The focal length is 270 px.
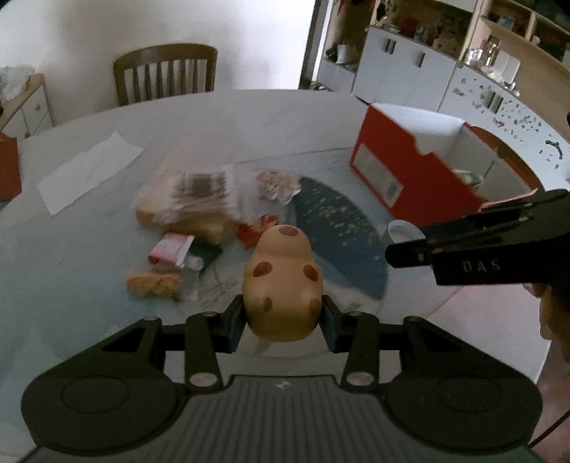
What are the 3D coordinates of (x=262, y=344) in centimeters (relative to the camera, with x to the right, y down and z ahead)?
(-1.6, 8.9, 20.9)

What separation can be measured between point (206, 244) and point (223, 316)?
165 mm

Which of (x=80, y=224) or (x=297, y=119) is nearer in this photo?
(x=80, y=224)

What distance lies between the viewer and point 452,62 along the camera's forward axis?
1.389 meters

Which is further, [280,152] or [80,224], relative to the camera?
[280,152]

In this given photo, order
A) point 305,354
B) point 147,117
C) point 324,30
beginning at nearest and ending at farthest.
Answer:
point 305,354, point 147,117, point 324,30

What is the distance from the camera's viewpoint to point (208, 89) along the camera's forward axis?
1032 mm

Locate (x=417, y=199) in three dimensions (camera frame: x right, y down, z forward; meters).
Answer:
(0.166, -0.045, 0.293)

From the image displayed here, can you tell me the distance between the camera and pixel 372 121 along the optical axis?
33.0 cm

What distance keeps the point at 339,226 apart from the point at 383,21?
278.7cm

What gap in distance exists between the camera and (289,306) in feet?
0.410

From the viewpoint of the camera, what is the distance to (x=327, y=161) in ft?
1.325

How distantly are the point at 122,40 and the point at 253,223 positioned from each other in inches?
45.08

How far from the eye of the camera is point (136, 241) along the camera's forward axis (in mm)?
254

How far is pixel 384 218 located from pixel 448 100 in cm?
199.5

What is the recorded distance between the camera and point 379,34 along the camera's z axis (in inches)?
72.52

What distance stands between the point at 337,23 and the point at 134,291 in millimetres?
3347

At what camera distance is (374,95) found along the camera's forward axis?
7.320 feet

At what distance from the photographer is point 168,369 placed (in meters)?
0.181

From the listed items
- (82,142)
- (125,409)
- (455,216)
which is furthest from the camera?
(82,142)

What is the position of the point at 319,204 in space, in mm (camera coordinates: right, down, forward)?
(47, -41, 333)

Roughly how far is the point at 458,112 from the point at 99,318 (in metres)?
2.279

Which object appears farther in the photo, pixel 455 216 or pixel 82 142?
pixel 82 142
